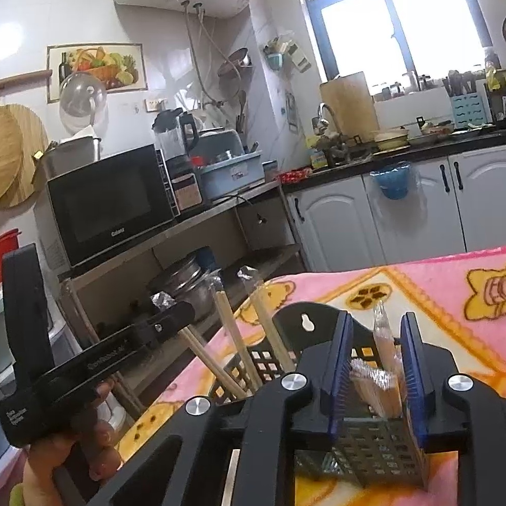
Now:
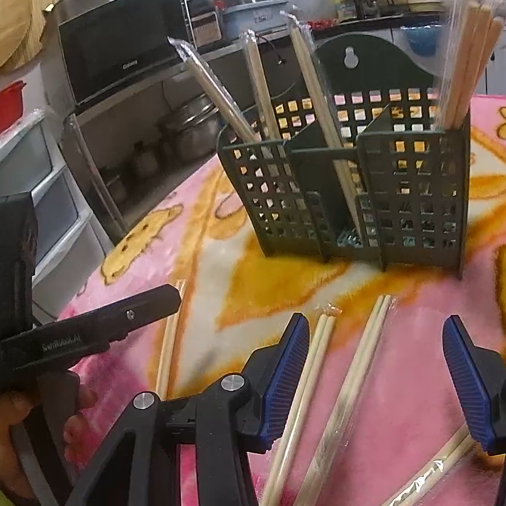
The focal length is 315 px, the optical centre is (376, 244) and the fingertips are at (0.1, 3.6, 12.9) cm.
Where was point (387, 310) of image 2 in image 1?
out of view
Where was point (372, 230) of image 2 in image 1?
[347, 465]
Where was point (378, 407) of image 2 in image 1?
out of view
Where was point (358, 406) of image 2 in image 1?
out of view
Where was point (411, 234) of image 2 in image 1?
[378, 469]
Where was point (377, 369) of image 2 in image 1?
out of view
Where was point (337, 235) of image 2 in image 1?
[321, 463]
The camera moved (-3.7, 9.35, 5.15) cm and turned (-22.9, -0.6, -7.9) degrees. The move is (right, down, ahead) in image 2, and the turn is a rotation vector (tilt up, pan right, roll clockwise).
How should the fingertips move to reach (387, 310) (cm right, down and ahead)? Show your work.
In image 1: out of view, so can't triangulate
Depth ≈ 20.6 cm
Right of the camera = (x − centre x) × depth / focal length = (387 − 376) × 20.6 / 315 = 0.7 cm
Down from the camera = (y − centre y) × depth / focal length = (310 − 244) × 20.6 / 315 = 4.3 cm
From the fingertips = (right, down, depth) − fingertips = (0.7, 4.3, 20.6) − (0.1, 3.6, 12.9) = (0.6, 0.7, 7.7) cm
Between the fingers? no
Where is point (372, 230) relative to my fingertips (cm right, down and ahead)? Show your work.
In image 1: (347, 465)
Lens distortion: too large to triangulate
Depth ≈ 22.3 cm
Right of the camera = (x − centre x) × depth / focal length = (372 − 376) × 22.3 / 315 = -0.3 cm
Down from the camera = (y − centre y) × depth / focal length = (230 − 244) × 22.3 / 315 = -1.0 cm
From the fingertips = (right, down, depth) − fingertips = (-0.3, -1.0, 22.3) − (0.1, 3.6, 12.9) = (-0.4, -4.6, 9.4) cm
Between the fingers? no
